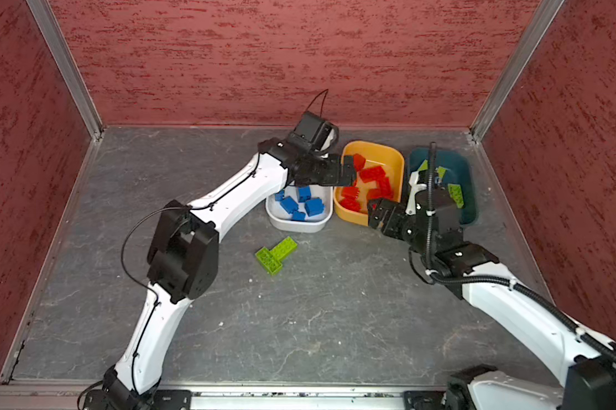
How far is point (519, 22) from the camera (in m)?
1.006
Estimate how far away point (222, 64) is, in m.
1.086
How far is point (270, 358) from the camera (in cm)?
82.3
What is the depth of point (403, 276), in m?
0.937
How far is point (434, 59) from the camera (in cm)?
107.7
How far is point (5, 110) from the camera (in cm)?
85.3
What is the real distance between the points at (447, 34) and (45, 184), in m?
1.084
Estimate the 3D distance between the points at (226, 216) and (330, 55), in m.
0.643
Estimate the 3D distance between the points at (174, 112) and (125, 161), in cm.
21.0
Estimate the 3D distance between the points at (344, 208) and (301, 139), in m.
0.306
